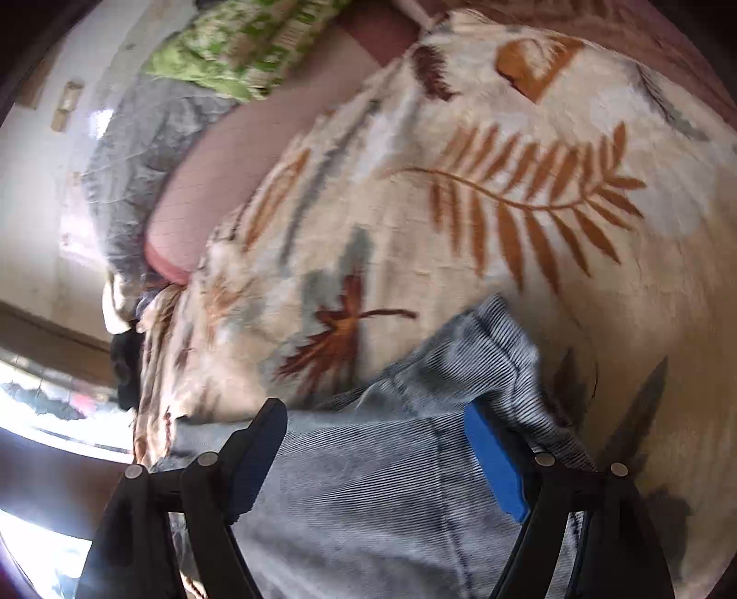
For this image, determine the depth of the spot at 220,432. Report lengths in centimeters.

about 24.0 cm

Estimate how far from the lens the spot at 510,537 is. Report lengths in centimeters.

about 8.0 cm

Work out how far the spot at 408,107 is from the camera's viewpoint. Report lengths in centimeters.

about 21.7 cm

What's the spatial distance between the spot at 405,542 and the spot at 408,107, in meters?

about 0.337 m

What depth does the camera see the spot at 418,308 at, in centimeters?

about 15.8 cm

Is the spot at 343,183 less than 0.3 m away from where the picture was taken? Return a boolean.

true

